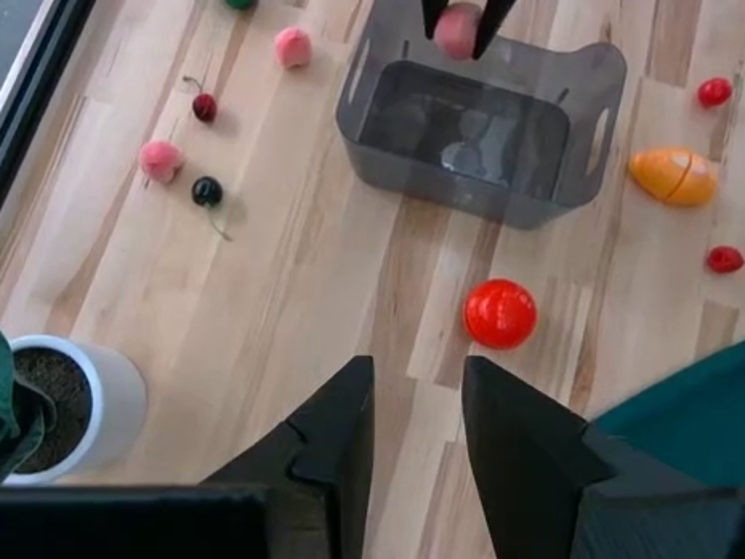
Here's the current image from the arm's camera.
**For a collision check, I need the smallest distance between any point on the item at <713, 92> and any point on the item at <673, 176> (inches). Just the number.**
3

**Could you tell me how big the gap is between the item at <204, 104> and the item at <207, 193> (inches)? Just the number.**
2

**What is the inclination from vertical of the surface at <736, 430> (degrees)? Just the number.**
89

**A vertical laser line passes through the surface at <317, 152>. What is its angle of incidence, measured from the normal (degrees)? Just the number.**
0

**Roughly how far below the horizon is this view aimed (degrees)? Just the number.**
78

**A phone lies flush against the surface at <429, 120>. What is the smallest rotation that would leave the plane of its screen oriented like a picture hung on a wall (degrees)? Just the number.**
89

